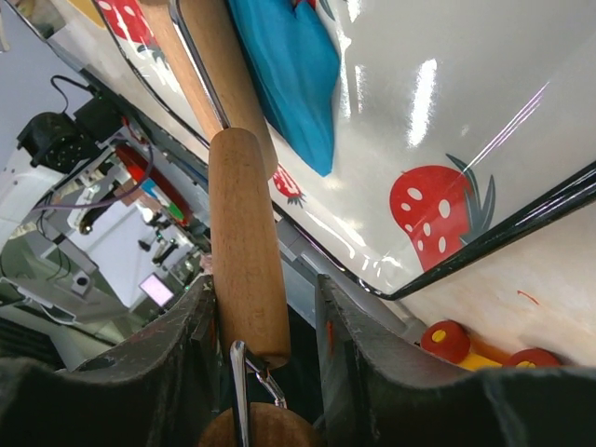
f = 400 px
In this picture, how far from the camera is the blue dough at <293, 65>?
0.16 meters.
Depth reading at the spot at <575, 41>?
0.08 meters.
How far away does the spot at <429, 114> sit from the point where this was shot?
0.13 meters.
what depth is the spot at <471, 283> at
0.19 meters.
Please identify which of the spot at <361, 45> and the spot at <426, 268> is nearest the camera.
The spot at <361, 45>.
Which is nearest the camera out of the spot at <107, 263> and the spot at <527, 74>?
The spot at <527, 74>.
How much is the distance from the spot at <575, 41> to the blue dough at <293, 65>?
0.10 meters.
